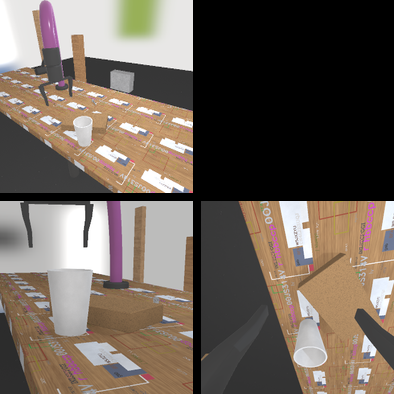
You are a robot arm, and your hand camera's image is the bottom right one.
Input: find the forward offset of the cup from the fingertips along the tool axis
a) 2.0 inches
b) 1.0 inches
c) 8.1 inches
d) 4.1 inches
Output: a
